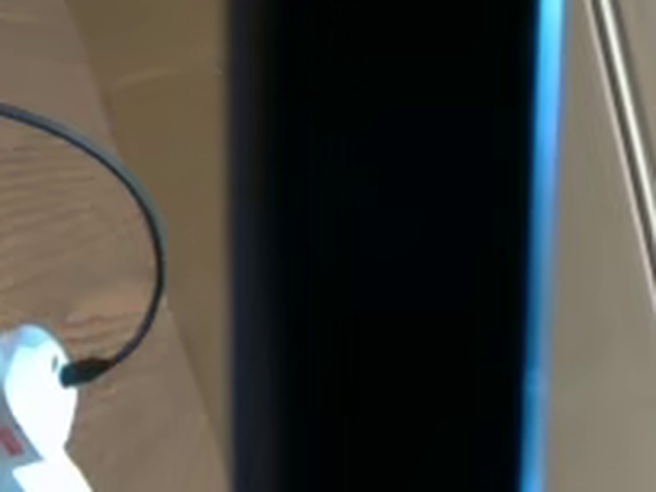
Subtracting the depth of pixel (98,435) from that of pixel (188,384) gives two hundred thirty-four millimetres.
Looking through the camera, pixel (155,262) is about nine hundred fifteen millimetres away.
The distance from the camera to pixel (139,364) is eight hundred twenty-one millimetres.
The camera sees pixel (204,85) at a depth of nine hundred sixty millimetres.
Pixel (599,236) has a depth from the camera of nine hundred thirty-six millimetres.
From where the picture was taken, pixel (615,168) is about nine hundred twenty-eight millimetres away.
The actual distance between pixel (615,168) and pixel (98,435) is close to five hundred eight millimetres.
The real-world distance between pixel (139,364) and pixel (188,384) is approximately one hundred fifteen millimetres.
